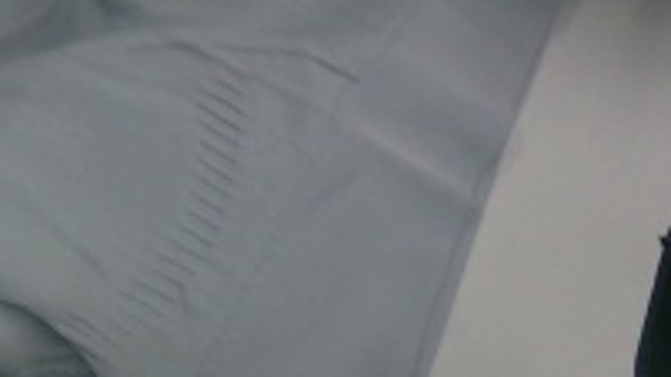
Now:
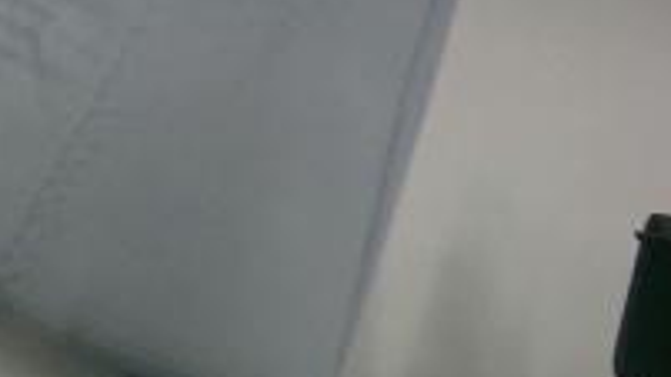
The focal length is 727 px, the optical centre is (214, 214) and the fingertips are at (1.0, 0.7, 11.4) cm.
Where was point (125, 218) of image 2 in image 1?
out of view
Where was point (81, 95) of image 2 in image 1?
[211, 328]
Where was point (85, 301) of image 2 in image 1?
out of view
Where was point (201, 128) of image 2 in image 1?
[287, 353]
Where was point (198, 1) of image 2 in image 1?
[287, 267]
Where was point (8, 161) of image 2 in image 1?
[165, 370]
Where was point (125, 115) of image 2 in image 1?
[238, 343]
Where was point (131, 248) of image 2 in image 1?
out of view
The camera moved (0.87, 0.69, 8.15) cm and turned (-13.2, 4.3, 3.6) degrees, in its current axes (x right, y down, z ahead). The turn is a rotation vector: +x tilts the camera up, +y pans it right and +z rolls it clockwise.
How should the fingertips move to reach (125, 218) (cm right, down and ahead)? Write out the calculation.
In image 1: out of view, so can't triangulate
Depth by eye: about 13.6 cm
Right of the camera = (x - centre x) * depth / focal length = (125 - 214) * 13.6 / 727 = -1.7 cm
Down from the camera = (y - centre y) * depth / focal length = (218 - 214) * 13.6 / 727 = 0.1 cm
From the fingertips = (right, down, depth) - fingertips = (-1.7, 0.1, 13.6) - (1.0, 0.7, 11.4) = (-2.7, -0.6, 2.2) cm
Between the fingers? no
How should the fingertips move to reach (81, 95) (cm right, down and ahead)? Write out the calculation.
In image 1: (211, 328)
Lens distortion: small
With the camera's turn undone = (211, 328) rotated by (13.2, -4.3, -3.6) degrees = (158, 161)
Shift in x = 158 - 81 = 77 px
Pixels from centre = 158 - 214 = -56 px
Depth = (focal length * move right - pixels from centre * move ahead) / shift = (727 * 0.87 - (-56) * 8.15) / 77 = (632.49 - (-456.4)) / 77 = 1088.89 / 77 = 14.1 cm
Right of the camera = (x - centre x) * depth / focal length = (81 - 214) * 14.1 / 727 = -2.6 cm
Down from the camera = (y - centre y) * depth / focal length = (95 - 214) * 14.1 / 727 = -2.3 cm
From the fingertips = (right, down, depth) - fingertips = (-2.6, -2.3, 14.1) - (1.0, 0.7, 11.4) = (-3.6, -3.0, 2.7) cm
Between the fingers? no
